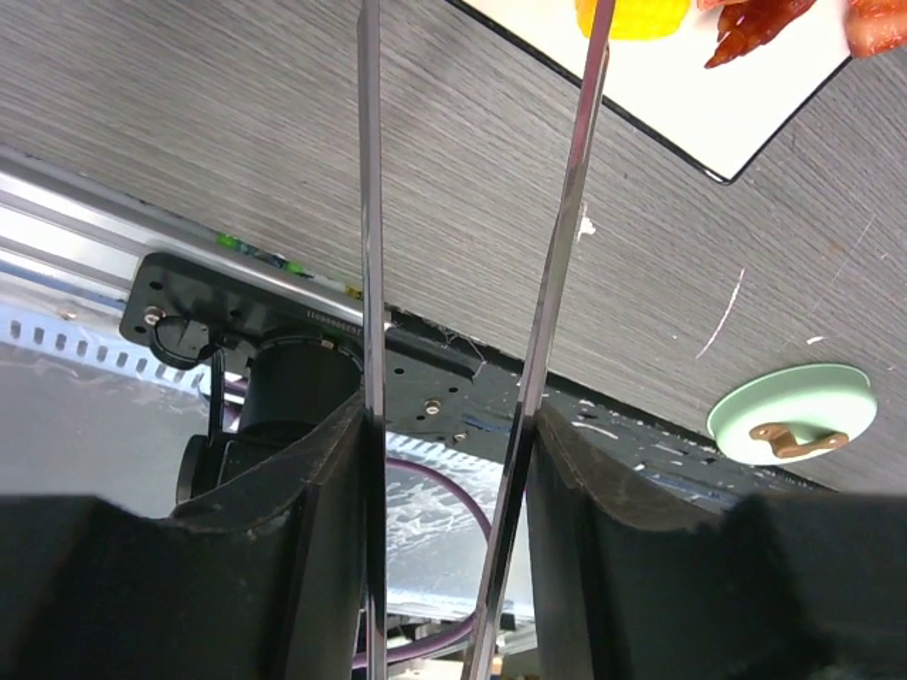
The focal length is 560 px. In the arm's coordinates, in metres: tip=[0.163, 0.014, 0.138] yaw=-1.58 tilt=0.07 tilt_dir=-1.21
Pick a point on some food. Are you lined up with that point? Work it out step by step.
Food: at (873, 31)
Where the gripper would land: (430, 149)
Offset right in the image ≈ 0.141 m
Offset up in the image ≈ 0.057 m
Image right, in the arm's axes = (cos(yaw), sin(yaw)) = (cos(-1.58), sin(-1.58)) = (-0.009, -1.000)
Image up, in the arm's axes = (-sin(yaw), cos(yaw)) = (1.000, -0.009)
Move = offset right × image right + offset up × image up = 0.141 × (-0.009, -1.000) + 0.057 × (1.000, -0.009) = (0.056, -0.142) m
Goal = tip + move = (0.163, 0.014) + (0.056, -0.142) = (0.219, -0.128) m
Length of the move = √(0.056² + (-0.142)²) = 0.153 m
Lined up (within 0.02 m)? 0.153 ≥ 0.02, so no
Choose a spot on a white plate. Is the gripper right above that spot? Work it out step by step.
White plate: at (719, 114)
Where the gripper would land: (430, 149)
Offset right in the image ≈ 0.106 m
Offset up in the image ≈ 0.027 m
Image right, in the arm's axes = (cos(yaw), sin(yaw)) = (cos(-1.58), sin(-1.58)) = (-0.009, -1.000)
Image up, in the arm's axes = (-sin(yaw), cos(yaw)) = (1.000, -0.009)
Move = offset right × image right + offset up × image up = 0.106 × (-0.009, -1.000) + 0.027 × (1.000, -0.009) = (0.026, -0.106) m
Goal = tip + move = (0.163, 0.014) + (0.026, -0.106) = (0.189, -0.092) m
Length of the move = √(0.026² + (-0.106)²) = 0.109 m
Lined up (within 0.02 m)? 0.109 ≥ 0.02, so no
